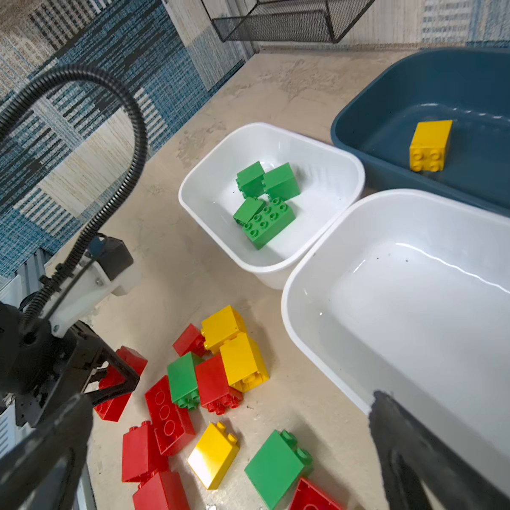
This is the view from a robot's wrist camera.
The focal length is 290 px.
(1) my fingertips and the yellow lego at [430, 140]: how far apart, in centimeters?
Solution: 34.2 centimeters
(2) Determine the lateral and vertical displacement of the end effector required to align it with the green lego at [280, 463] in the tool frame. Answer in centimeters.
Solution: 3.9 centimeters to the right and 15.0 centimeters down
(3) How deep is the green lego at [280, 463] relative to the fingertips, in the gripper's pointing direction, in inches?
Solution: 2.6 inches
